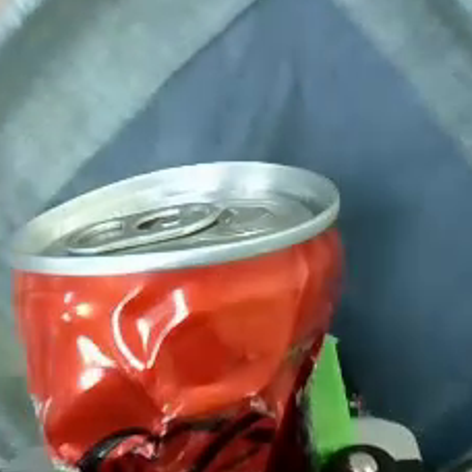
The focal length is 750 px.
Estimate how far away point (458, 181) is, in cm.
27.8
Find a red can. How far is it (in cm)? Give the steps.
Position in the image: (177, 290)
Edges: (38, 409), (301, 396)
Size in pixels = sqrt((301 - 38)^2 + (409 - 396)^2) = 263 px
True size: about 4.4 cm
Distance from the camera = focal length * true size / size in pixels = 750 * 4.4 / 263 = 12.5 cm
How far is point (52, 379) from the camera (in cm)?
12.0
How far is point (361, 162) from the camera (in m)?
0.282
